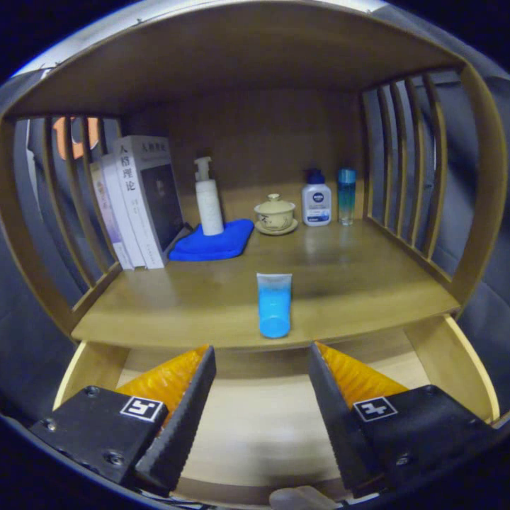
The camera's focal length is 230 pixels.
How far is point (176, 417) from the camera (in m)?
0.06
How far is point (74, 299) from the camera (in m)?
0.75
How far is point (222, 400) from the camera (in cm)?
24.2
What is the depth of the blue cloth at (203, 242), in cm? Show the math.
Real size: about 14.3 cm
Opposite edges: (174, 247), (249, 236)
Apparent size = sqrt((249 - 174)^2 + (247 - 236)^2) = 76 px
Depth = focal length * real size / apparent size = 230 * 14.3 / 76 = 43.3 cm
